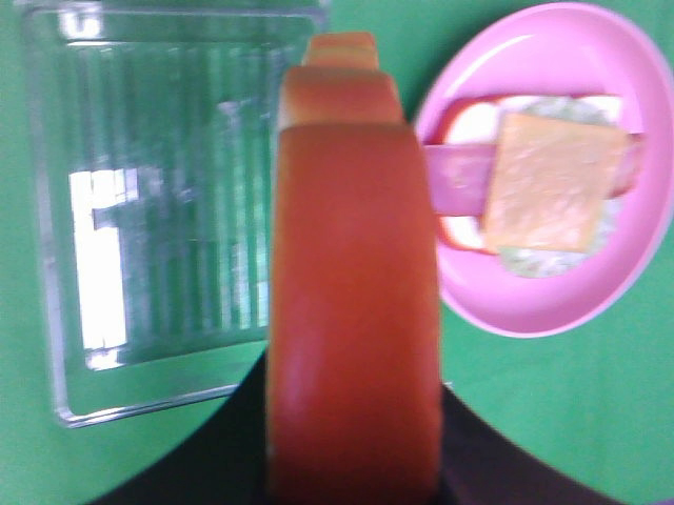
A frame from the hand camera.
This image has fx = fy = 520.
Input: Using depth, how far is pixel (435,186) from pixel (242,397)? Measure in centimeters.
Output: 25 cm.
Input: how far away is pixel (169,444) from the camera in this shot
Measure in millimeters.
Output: 310 mm.
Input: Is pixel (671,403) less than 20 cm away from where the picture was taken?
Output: No.
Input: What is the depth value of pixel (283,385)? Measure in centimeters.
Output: 6 cm.
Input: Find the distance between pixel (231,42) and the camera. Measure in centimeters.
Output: 28 cm.
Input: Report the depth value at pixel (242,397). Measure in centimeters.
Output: 9 cm.
